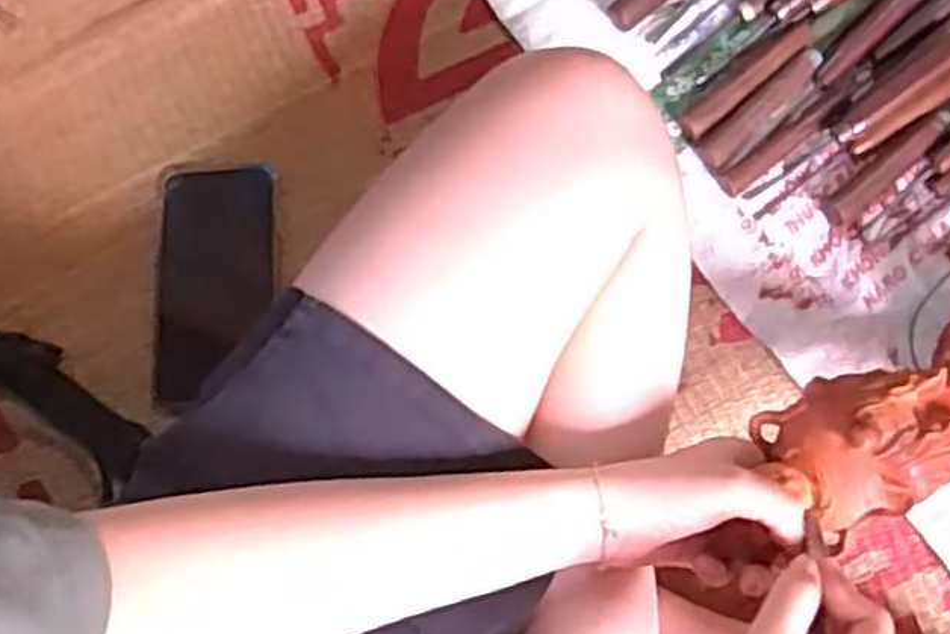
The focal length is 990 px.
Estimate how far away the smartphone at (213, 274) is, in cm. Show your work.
Edges: (186, 170), (180, 410)
Physical size parallel to the image plane ≈ 16.1 cm
Size in the image = √((186 - 180)² + (410 - 170)²) = 240 px
Distance from the camera = focal length · physical size / size in the image = 990 · 16.1 / 240 = 66.4 cm
